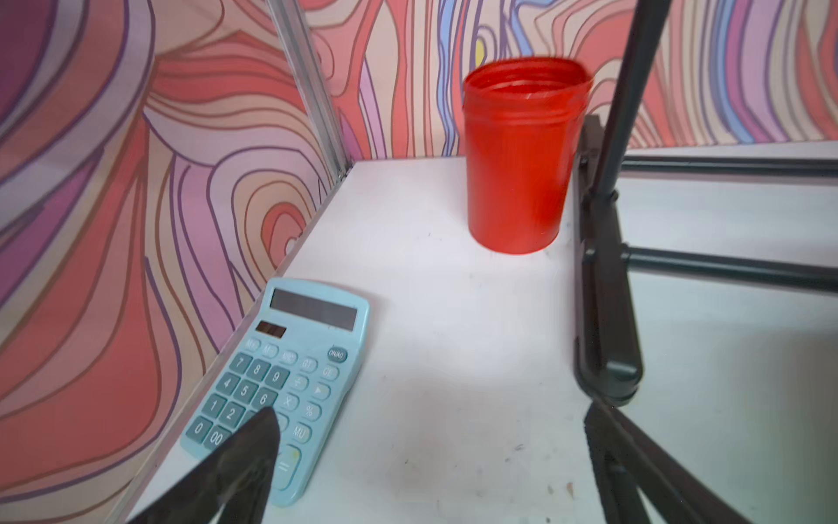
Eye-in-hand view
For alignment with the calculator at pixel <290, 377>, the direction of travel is left.
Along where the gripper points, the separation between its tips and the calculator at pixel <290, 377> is 110 millimeters.
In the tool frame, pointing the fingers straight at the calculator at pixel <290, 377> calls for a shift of 105 millimeters left and 100 millimeters down.
